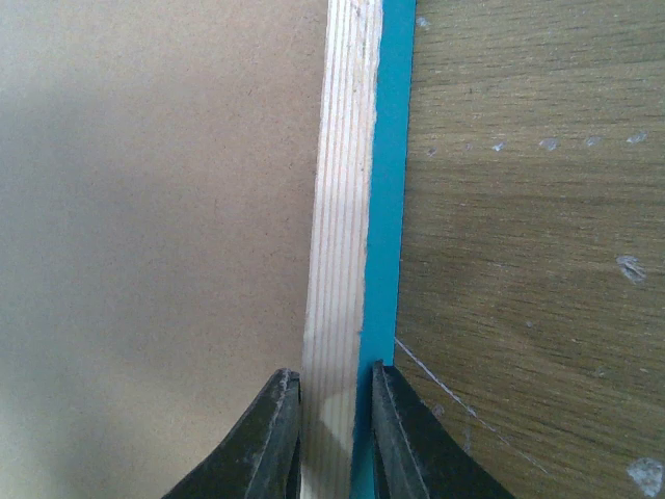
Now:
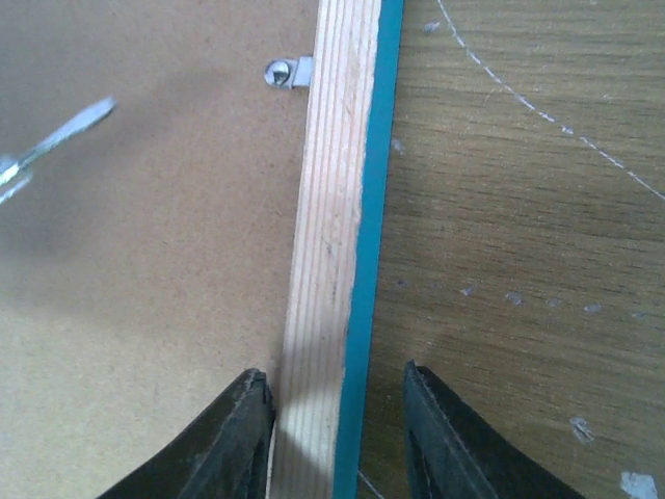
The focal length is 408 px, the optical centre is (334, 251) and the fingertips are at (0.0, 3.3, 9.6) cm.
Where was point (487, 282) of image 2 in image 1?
[519, 133]
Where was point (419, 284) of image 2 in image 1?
[450, 149]
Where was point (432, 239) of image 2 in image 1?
[461, 103]
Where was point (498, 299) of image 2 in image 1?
[531, 149]
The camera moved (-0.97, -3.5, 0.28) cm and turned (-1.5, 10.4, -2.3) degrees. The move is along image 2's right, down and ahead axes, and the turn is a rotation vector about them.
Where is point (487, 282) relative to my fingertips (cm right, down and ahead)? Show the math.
Match in image 1: (519, 133)
Lens distortion: small
Corrected for the turn = (519, 133) rotated by (1.5, -10.4, 2.3) degrees = (441, 135)
Shift in y = 135 - 282 = -147 px
Pixels from centre = 135 - 251 = -116 px
Depth = (focal length * move down - pixels from centre * move ahead) / shift = (408 * (-3.5) - (-116) * 0.28) / (-147) = (-1428 - (-32.48)) / (-147) = -1395.52 / (-147) = 9.5 cm
Right of the camera = (x - centre x) * depth / focal length = (487 - 334) * 9.5 / 408 = 3.6 cm
Down from the camera = (y - centre y) * depth / focal length = (282 - 251) * 9.5 / 408 = 0.7 cm
From the fingertips = (right, down, depth) - fingertips = (3.6, 0.7, 9.5) - (0.0, 3.3, 9.6) = (3.6, -2.6, -0.1) cm
Would the fingertips close on that exact spot? no
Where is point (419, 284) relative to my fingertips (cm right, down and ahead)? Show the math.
Match in image 1: (450, 149)
Lens distortion: small
Corrected for the turn = (450, 149) rotated by (1.5, -10.4, 2.3) degrees = (378, 144)
Shift in y = 144 - 284 = -140 px
Pixels from centre = 144 - 251 = -107 px
Depth = (focal length * move down - pixels from centre * move ahead) / shift = (408 * (-3.5) - (-107) * 0.28) / (-140) = (-1428 - (-29.96)) / (-140) = -1398.04 / (-140) = 10.0 cm
Right of the camera = (x - centre x) * depth / focal length = (419 - 334) * 10.0 / 408 = 2.1 cm
Down from the camera = (y - centre y) * depth / focal length = (284 - 251) * 10.0 / 408 = 0.8 cm
From the fingertips = (right, down, depth) - fingertips = (2.1, 0.8, 10.0) - (0.0, 3.3, 9.6) = (2.1, -2.5, 0.4) cm
Would the fingertips close on that exact spot? no
